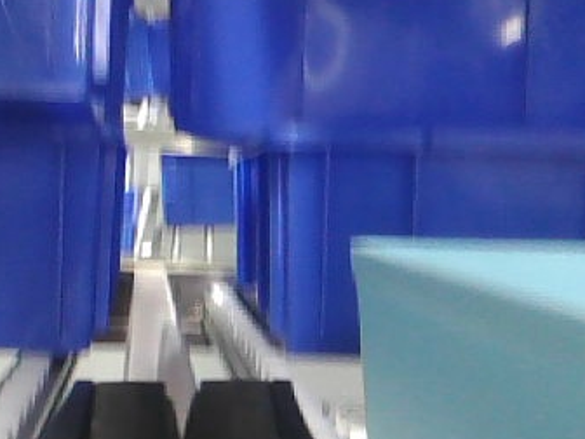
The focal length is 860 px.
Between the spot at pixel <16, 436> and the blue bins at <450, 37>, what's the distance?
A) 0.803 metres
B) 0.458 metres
B

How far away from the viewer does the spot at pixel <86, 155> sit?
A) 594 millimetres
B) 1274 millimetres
A

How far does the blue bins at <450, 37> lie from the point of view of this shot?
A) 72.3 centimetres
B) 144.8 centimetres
A

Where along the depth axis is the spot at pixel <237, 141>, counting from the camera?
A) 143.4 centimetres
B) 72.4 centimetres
B

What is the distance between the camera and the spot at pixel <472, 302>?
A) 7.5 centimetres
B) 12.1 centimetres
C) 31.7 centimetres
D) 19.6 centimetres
C

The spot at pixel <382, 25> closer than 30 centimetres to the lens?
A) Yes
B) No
B

